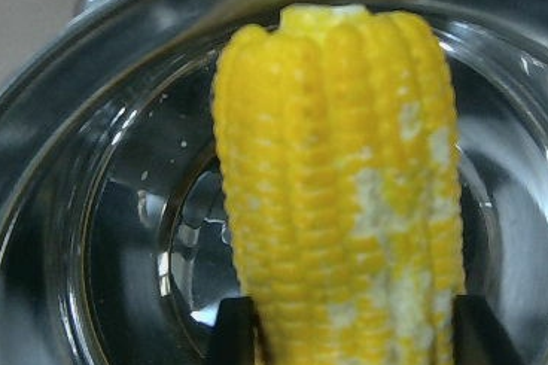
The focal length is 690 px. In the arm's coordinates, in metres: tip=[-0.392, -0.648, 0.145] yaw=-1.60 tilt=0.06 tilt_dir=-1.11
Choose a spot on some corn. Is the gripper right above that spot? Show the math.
Corn: pixel (332, 105)
Where the gripper would land: (352, 336)
Gap right in the picture ≈ -0.005 m
Gap up in the picture ≈ 0.056 m
Picture right, in the arm's axes = (cos(yaw), sin(yaw)) = (cos(-1.60), sin(-1.60)) = (-0.029, -1.000)
Picture up, in the arm's axes = (-sin(yaw), cos(yaw)) = (1.000, -0.029)
Move = gap right · picture right + gap up · picture up = -0.005 · (-0.029, -1.000) + 0.056 · (1.000, -0.029) = (0.056, 0.003) m
Goal = tip + move = (-0.392, -0.648) + (0.056, 0.003) = (-0.336, -0.645) m
Length of the move = √(0.056² + 0.003²) = 0.056 m
Lined up (within 0.02 m)? 0.056 ≥ 0.02, so no
